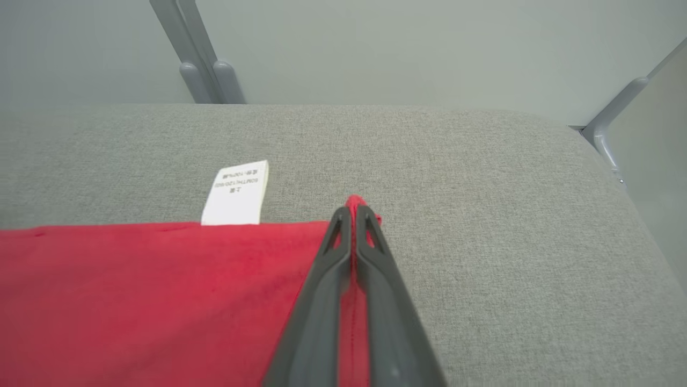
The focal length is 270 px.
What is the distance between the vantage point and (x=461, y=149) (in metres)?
0.268

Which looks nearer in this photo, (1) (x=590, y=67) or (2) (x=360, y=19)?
(2) (x=360, y=19)

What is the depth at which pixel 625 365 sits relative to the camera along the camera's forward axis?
6.73 inches

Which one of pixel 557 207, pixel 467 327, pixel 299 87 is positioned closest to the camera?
pixel 467 327

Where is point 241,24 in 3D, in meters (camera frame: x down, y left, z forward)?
(-0.309, 0.185, 0.475)

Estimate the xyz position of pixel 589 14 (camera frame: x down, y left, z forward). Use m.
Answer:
(-0.329, -0.453, 0.455)

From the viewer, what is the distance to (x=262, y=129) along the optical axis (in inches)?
10.52

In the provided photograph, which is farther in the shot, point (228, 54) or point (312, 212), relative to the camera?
point (228, 54)

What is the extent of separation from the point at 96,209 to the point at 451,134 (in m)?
0.330

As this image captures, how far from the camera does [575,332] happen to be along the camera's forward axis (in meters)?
0.180

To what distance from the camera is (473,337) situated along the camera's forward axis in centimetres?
17.4

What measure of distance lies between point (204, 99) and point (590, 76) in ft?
2.850

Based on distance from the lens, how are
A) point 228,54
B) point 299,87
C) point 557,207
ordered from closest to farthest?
1. point 557,207
2. point 228,54
3. point 299,87

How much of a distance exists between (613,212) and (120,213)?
439 mm

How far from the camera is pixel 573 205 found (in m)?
0.242

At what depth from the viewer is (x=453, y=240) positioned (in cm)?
21.0

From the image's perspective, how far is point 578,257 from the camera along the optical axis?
21.2 cm

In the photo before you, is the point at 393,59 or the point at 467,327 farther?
the point at 393,59

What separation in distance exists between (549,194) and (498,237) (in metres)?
0.082

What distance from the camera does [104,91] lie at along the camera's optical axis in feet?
1.915

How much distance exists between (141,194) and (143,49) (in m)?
0.469

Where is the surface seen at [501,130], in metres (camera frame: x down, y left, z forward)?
(-0.071, -0.178, 0.294)

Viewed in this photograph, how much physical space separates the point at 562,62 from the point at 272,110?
626mm
